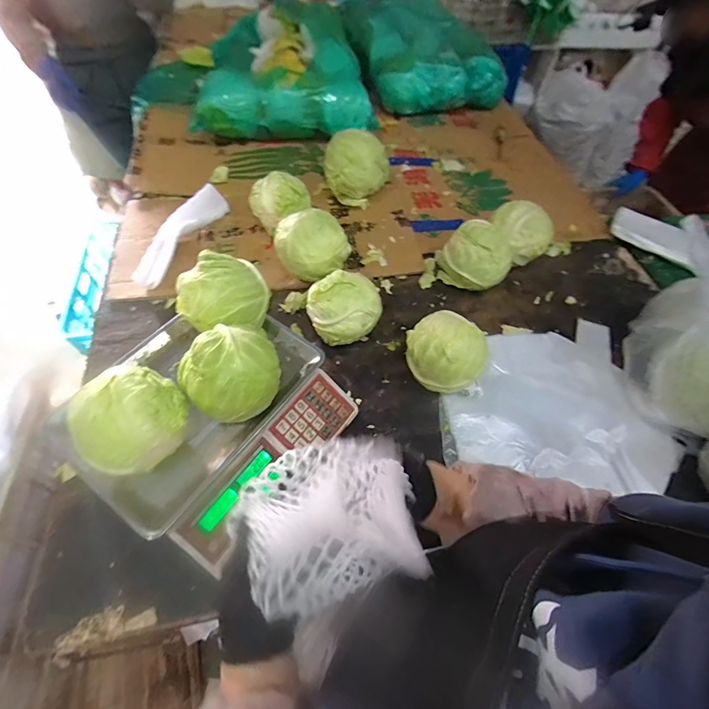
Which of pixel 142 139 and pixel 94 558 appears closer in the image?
pixel 94 558

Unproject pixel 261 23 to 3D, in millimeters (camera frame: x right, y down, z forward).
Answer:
(-325, -1156, 1357)

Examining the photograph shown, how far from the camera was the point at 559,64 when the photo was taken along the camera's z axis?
2.11 metres

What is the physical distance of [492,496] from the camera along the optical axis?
39.5 centimetres

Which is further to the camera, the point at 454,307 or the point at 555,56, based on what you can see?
the point at 555,56

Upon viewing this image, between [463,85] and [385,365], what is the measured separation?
42.06 inches

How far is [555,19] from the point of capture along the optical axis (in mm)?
1719

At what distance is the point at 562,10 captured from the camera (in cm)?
165.0

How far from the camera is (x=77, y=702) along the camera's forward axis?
668 mm

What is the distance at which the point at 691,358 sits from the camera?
640 mm

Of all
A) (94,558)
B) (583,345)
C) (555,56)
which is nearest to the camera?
(94,558)

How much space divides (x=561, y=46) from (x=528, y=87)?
0.23m

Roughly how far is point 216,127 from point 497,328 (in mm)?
936

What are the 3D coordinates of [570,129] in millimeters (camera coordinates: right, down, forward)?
(1200, -1250, 2159)

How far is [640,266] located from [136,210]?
1.24 m

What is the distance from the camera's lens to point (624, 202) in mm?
1641

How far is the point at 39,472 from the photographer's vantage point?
2.042 feet

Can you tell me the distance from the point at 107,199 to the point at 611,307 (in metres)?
2.67

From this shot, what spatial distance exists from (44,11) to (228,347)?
1520 millimetres

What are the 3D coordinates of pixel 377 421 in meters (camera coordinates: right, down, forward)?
(0.040, 0.118, 0.682)

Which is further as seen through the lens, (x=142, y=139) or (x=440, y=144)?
(x=440, y=144)

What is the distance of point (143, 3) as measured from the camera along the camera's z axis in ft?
4.21

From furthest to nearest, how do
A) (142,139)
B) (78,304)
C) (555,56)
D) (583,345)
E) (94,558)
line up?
(555,56), (78,304), (142,139), (583,345), (94,558)
